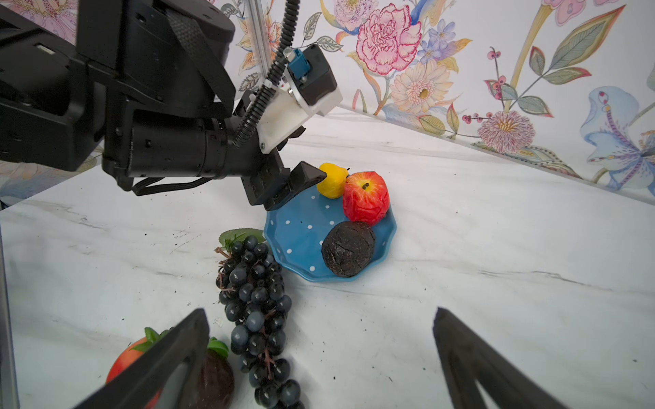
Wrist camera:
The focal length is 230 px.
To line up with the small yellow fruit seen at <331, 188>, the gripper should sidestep right.
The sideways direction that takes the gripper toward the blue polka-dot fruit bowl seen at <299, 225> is left.
